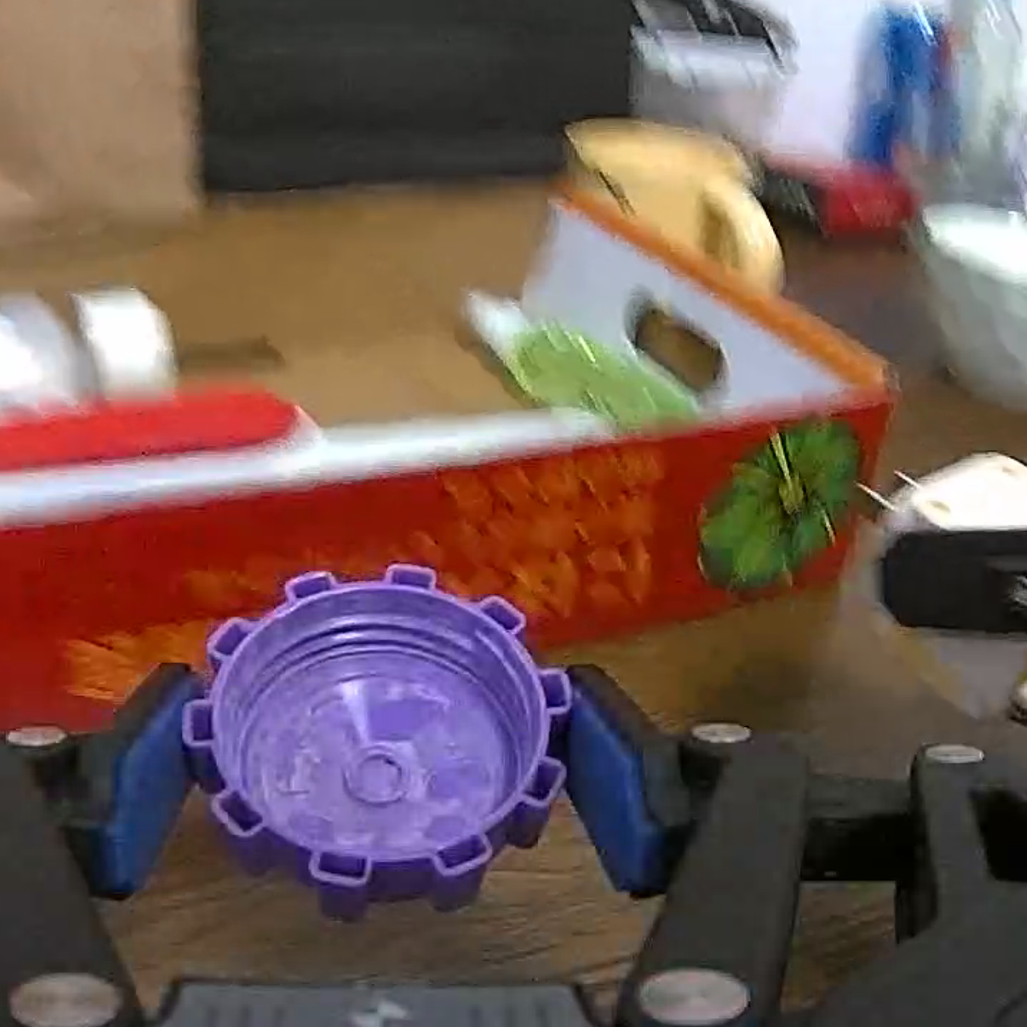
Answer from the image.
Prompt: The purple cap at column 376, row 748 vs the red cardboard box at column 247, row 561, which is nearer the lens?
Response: the purple cap

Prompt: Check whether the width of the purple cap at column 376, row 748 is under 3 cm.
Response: no

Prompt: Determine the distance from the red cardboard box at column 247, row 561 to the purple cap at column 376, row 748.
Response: about 105 mm

